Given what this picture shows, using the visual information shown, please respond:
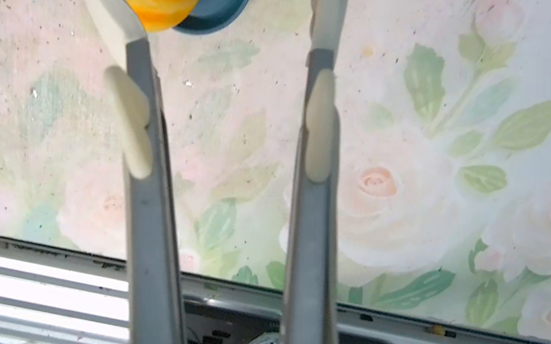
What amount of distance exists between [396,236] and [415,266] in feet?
0.11

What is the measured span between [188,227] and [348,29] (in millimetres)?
184

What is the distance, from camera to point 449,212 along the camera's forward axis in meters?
0.35

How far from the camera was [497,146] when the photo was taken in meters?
0.33

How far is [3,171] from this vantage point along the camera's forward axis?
0.976ft

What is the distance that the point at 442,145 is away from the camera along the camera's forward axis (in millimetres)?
324

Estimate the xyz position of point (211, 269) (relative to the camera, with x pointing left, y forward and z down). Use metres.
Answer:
(0.055, 0.351, 0.075)

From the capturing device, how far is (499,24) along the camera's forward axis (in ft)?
0.95

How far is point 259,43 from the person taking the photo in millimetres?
277

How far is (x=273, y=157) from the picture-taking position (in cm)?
31.4

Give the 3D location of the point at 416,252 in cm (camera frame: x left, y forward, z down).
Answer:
(-11.1, 36.1, 5.9)

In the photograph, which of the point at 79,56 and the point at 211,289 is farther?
the point at 211,289

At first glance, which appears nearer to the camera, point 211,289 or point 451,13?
point 451,13

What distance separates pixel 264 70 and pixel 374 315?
0.22 m

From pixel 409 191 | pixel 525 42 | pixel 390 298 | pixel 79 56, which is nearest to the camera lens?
pixel 79 56

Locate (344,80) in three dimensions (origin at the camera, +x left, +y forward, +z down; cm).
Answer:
(-4.6, 29.4, -6.0)

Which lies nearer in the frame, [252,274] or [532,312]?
[252,274]

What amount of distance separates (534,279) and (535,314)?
36 millimetres

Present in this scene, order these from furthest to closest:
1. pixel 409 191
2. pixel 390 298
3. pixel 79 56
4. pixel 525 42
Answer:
1. pixel 390 298
2. pixel 409 191
3. pixel 525 42
4. pixel 79 56

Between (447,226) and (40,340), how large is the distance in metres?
0.36

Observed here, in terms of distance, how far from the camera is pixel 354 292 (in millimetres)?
373

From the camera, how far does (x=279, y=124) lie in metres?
0.30

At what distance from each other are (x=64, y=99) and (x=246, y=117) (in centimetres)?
13.2
